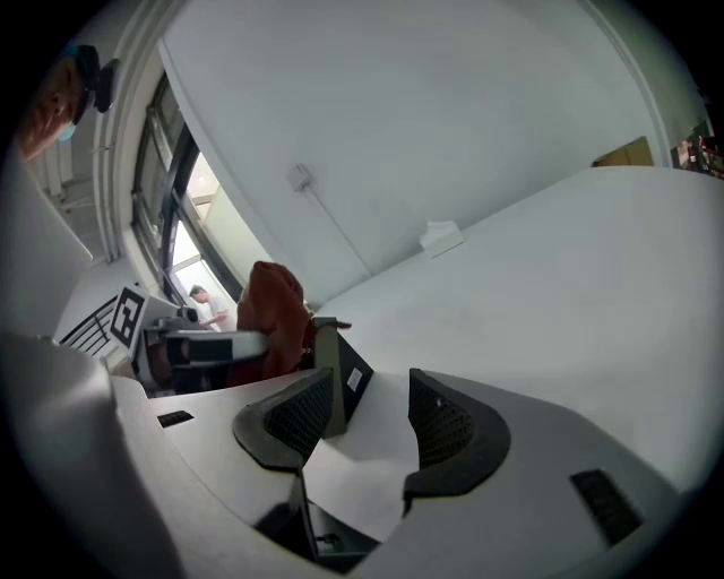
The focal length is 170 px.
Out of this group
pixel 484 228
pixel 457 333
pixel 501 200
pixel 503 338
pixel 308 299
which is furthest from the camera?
pixel 308 299

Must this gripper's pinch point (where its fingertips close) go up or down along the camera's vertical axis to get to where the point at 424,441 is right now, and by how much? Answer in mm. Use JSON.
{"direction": "down", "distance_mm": 39}

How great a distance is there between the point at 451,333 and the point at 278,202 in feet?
2.638

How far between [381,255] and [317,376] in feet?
1.986

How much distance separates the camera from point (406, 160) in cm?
48.6

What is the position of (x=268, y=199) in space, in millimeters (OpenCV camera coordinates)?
(-444, -394, 669)

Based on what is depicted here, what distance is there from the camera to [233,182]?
65.2 cm

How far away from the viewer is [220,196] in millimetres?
1119

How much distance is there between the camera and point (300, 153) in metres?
0.550

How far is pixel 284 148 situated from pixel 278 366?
31.54 inches

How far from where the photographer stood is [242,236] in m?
1.234

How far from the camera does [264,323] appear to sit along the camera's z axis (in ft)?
0.453

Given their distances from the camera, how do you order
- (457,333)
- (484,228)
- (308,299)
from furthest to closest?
(308,299)
(484,228)
(457,333)

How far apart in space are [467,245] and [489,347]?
29.5cm

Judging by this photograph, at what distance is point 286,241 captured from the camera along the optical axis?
2.433 feet

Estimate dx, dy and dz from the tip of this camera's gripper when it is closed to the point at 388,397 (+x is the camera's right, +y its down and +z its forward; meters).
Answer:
(0.031, 0.069, 0.061)

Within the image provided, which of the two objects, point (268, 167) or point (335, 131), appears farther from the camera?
point (268, 167)

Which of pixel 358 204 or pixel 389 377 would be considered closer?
pixel 389 377

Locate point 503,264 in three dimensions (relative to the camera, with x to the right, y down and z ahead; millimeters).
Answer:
(215, -35, 224)

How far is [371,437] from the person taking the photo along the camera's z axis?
0.437 feet

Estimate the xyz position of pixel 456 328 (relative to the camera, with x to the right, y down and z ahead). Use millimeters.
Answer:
(111, 52, 193)

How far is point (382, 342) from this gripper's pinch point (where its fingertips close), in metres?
0.176

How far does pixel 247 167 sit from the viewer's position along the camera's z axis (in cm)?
61.5

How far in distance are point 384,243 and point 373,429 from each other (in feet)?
1.941

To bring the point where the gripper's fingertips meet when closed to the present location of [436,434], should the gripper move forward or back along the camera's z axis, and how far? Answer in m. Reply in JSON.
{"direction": "back", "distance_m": 0.038}

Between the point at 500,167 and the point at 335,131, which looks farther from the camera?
the point at 335,131

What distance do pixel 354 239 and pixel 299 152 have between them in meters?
0.423
